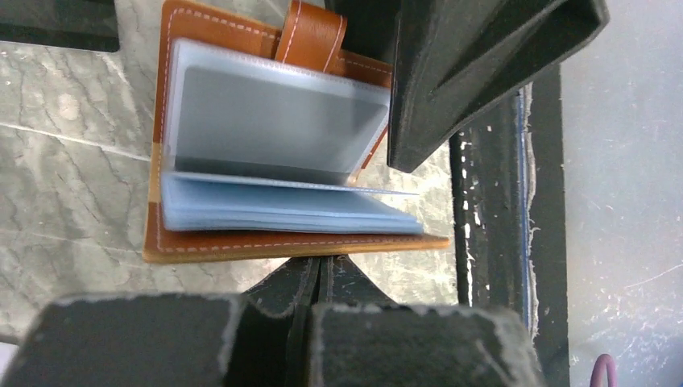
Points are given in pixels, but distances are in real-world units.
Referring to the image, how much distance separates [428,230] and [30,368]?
8.67 inches

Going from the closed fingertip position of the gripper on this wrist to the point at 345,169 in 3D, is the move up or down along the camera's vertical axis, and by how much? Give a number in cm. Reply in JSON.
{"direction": "up", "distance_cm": 2.8}

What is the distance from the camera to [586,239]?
0.319 m

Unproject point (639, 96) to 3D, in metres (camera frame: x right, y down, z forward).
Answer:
(0.307, -0.102, 0.353)

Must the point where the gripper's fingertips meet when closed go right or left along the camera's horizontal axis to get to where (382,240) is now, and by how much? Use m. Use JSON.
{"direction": "right", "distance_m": 0.021}

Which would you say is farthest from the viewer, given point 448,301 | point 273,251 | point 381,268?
point 448,301

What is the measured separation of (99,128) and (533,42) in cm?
16.8

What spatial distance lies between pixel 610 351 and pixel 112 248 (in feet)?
1.467

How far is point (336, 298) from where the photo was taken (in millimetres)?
77

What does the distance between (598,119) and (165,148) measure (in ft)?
1.185

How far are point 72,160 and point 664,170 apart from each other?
0.539 metres

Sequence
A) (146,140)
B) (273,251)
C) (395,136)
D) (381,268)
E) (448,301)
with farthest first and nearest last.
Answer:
1. (448,301)
2. (381,268)
3. (146,140)
4. (395,136)
5. (273,251)

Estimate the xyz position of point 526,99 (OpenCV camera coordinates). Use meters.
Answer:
(0.142, -0.074, 0.265)

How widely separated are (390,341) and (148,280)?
15.6 centimetres

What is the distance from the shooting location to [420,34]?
9.2cm

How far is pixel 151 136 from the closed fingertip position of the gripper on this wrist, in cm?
8.9

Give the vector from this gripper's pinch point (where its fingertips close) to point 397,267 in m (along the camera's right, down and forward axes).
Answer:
(0.042, 0.028, 0.073)

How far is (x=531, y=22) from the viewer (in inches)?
3.83

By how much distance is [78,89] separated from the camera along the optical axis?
0.459 ft

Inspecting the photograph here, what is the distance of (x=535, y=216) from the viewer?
27.8cm

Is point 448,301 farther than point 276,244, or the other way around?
point 448,301

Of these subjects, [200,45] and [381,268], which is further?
[381,268]

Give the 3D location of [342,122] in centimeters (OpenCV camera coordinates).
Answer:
(0.1, -2.7, 12.6)

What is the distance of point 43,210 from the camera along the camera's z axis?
13.7 cm

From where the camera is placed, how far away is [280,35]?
125mm

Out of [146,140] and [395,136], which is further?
[146,140]

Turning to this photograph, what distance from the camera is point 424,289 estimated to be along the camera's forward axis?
233mm
